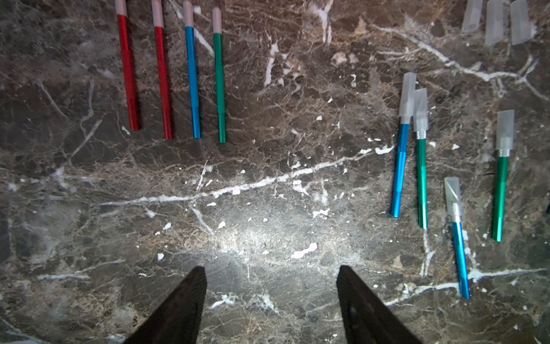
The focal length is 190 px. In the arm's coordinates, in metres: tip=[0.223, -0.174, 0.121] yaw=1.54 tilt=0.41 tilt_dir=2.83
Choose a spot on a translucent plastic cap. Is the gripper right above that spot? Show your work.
Translucent plastic cap: at (421, 93)
Spot straight below the gripper: (257, 210)
Error right in the picture ≈ 0.169 m
Error up in the picture ≈ 0.113 m
Picture right, in the arm's axes = (cos(yaw), sin(yaw)) = (cos(1.54), sin(1.54)) = (0.031, 1.000)
Picture up, in the arm's axes = (-sin(yaw), cos(yaw)) = (-1.000, 0.031)
Move = error right × picture right + error up × picture up = 0.169 × (0.031, 1.000) + 0.113 × (-1.000, 0.031) = (-0.108, 0.173) m
Target = tip + move = (0.223, -0.174) + (-0.108, 0.173) = (0.115, -0.001) m
Distance to move = √((-0.108)² + 0.173²) = 0.204 m
Lined up (within 0.02 m)? 0.204 ≥ 0.02, so no
